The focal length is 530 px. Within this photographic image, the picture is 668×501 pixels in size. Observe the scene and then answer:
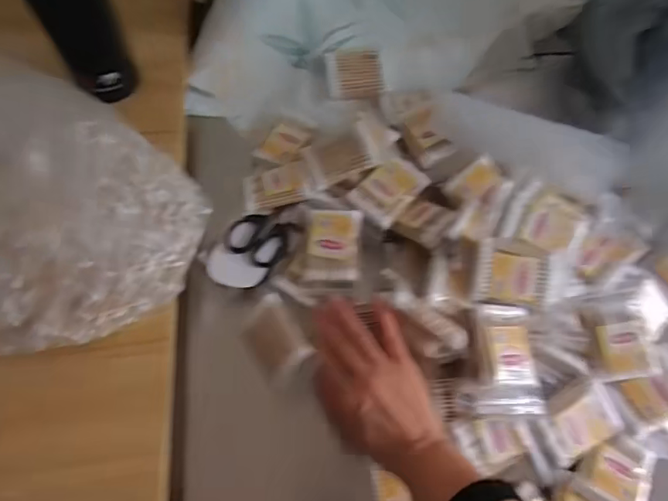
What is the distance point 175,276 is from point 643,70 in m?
0.51

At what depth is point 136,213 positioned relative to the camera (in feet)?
1.41

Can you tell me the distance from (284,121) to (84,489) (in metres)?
0.41

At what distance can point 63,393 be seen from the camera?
0.47 metres

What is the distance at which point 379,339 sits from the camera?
1.535 ft

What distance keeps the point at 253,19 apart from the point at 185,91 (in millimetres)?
111

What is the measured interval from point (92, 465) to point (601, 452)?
458mm

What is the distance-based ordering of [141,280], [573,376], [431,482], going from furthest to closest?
[573,376], [141,280], [431,482]

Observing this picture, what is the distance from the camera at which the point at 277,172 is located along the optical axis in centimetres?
56.5

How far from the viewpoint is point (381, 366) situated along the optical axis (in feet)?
1.46

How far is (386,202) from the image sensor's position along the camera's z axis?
0.54 meters

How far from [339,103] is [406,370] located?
33.1cm

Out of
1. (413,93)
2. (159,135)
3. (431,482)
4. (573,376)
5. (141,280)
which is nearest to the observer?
(431,482)

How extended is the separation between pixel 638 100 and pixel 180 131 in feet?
1.58

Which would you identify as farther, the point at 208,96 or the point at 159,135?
the point at 208,96

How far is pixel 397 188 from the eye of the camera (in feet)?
1.80

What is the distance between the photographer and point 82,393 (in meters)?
0.48

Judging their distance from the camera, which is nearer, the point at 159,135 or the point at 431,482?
the point at 431,482

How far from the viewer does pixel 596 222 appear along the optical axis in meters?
0.52

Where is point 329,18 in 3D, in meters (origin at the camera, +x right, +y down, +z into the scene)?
(-0.005, -0.267, 0.612)

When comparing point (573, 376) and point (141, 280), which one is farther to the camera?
point (573, 376)

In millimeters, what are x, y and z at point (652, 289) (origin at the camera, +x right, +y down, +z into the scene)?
(311, 38, 519)

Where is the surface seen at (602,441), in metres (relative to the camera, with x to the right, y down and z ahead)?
(0.236, 0.168, 0.466)
